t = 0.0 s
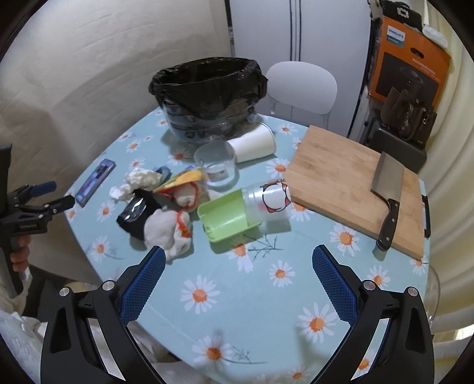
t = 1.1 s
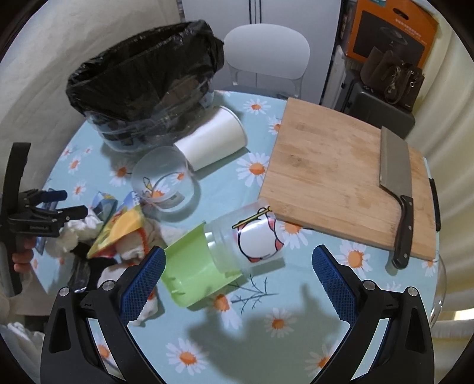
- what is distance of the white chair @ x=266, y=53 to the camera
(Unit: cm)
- About 62.3 centimetres
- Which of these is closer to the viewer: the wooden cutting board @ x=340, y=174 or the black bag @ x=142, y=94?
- The black bag
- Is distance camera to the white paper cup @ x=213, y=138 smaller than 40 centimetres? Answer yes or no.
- Yes
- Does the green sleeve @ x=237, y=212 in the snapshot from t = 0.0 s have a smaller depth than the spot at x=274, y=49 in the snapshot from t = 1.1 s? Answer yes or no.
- Yes
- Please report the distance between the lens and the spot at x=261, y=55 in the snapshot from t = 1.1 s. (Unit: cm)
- About 63.7 centimetres
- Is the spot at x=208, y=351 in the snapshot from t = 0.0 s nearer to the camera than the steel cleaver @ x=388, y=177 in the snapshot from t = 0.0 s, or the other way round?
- The spot at x=208, y=351 in the snapshot from t = 0.0 s
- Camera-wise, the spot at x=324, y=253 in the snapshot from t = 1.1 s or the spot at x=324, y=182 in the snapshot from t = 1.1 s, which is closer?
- The spot at x=324, y=253 in the snapshot from t = 1.1 s
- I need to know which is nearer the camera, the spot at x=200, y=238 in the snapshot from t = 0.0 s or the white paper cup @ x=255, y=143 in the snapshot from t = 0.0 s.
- The spot at x=200, y=238 in the snapshot from t = 0.0 s
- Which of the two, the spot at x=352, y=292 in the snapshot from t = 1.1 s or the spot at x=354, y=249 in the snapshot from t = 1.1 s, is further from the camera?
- The spot at x=354, y=249 in the snapshot from t = 1.1 s
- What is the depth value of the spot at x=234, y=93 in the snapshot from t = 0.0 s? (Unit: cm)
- About 30.5 centimetres
